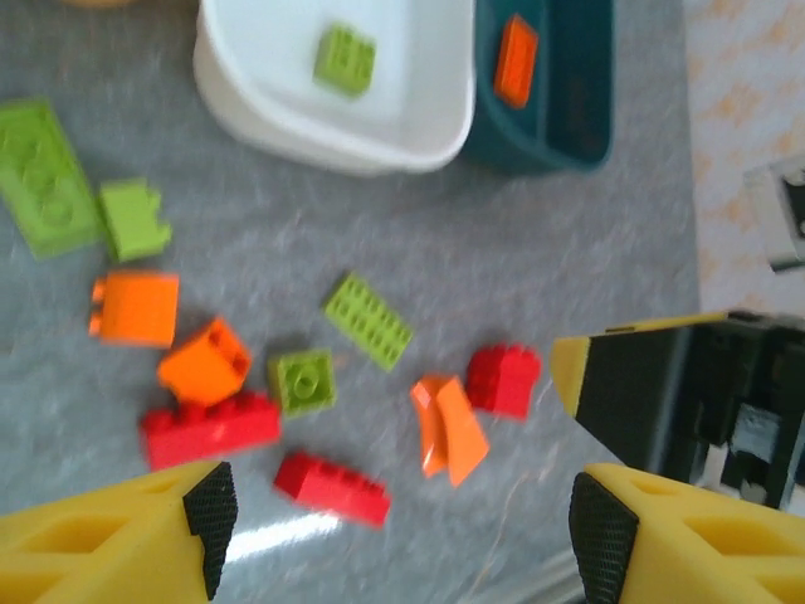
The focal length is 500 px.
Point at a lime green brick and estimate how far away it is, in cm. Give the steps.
Position in the image: (356, 308)
Endpoints: (337, 290), (401, 354)
Size in pixels = sqrt((401 - 337)^2 + (354 - 290)^2) = 91 px
Physical size: about 6.2 cm
Depth = focal length * physical size / size in pixels = 500 * 6.2 / 91 = 34.1 cm
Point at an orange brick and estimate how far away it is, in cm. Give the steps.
Position in the image: (135, 301)
Endpoints: (130, 344), (137, 270)
Size in pixels = sqrt((137 - 130)^2 + (344 - 270)^2) = 74 px
Physical size: about 3.4 cm
Depth = focal length * physical size / size in pixels = 500 * 3.4 / 74 = 23.0 cm
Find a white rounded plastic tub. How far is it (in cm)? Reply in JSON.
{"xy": [409, 122], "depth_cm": 34.3}
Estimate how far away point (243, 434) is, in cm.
24.9
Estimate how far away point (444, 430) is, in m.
0.346
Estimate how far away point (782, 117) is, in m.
0.614
